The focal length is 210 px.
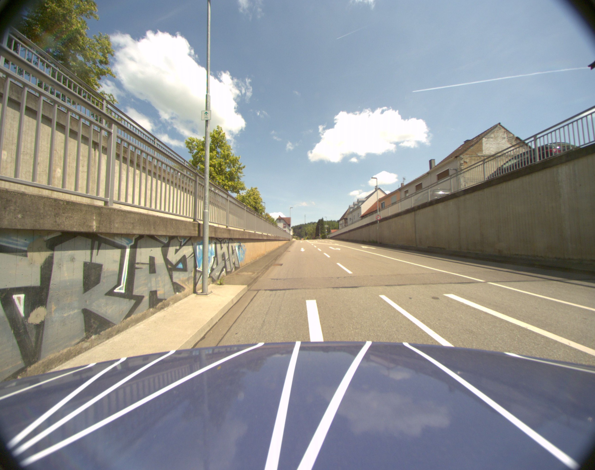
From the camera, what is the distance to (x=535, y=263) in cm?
859

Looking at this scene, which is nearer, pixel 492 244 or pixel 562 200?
pixel 562 200

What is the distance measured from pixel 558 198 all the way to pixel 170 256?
13324 mm

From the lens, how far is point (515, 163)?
32.1ft

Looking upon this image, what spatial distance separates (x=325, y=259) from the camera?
13.6 metres

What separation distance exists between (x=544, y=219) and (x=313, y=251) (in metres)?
14.3

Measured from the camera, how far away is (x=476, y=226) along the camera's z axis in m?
11.8

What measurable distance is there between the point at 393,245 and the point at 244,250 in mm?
16981

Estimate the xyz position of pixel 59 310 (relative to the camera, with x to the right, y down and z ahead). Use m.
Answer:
(-2.62, 0.80, 2.29)

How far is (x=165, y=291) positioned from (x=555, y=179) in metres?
13.6

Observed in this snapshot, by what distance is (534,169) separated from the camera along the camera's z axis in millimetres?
8746

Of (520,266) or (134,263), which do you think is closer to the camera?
(134,263)

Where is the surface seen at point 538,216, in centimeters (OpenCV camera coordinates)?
(1000, -85, 872)

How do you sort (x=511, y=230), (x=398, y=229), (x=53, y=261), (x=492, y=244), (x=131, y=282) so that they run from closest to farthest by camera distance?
1. (x=53, y=261)
2. (x=131, y=282)
3. (x=511, y=230)
4. (x=492, y=244)
5. (x=398, y=229)

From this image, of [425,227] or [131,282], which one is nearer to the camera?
[131,282]

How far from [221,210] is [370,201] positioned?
5409cm

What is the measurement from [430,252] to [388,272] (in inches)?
309

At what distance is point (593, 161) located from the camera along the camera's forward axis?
278 inches

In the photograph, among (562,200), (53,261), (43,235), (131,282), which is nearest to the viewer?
(43,235)

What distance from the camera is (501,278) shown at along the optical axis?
6.86 m

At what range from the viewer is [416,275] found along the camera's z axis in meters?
7.88

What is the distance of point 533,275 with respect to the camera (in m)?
7.13

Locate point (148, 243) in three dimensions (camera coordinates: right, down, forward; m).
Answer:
(-2.52, 0.10, 3.49)
